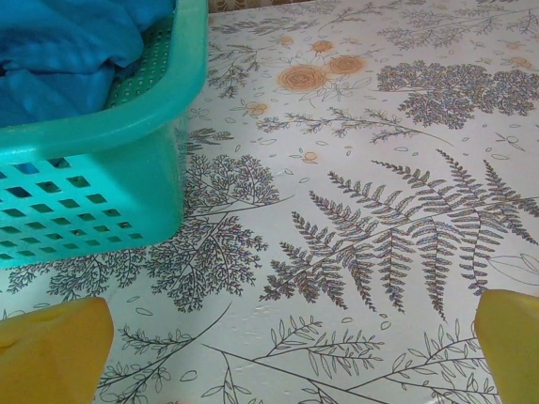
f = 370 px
Input: If the gripper were to line up with the cloth at (x=66, y=16), would it shift left or right?
Output: left
Input: The basket at (x=85, y=185) left of the gripper? Reply YES or NO.
Output: YES
Input: How much reach is still needed along the approach axis to get level with the cloth at (x=66, y=16)? A rough figure will do.
Output: 194 millimetres
Input: how far ahead of the gripper tips is the basket at (x=85, y=185) along its axis
A rough figure will do.
Output: 55 millimetres
